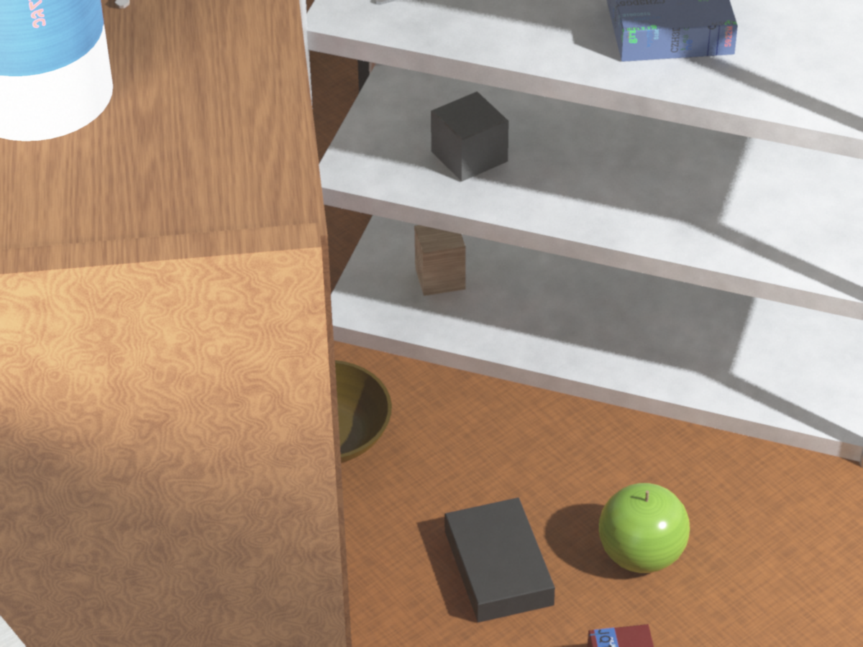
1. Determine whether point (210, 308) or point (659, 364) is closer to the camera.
That's point (210, 308).
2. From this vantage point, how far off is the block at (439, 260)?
1.81 m or so.
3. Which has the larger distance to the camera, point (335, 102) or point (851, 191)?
Point (335, 102) is more distant.
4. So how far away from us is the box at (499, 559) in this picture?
Maybe 1.62 m.
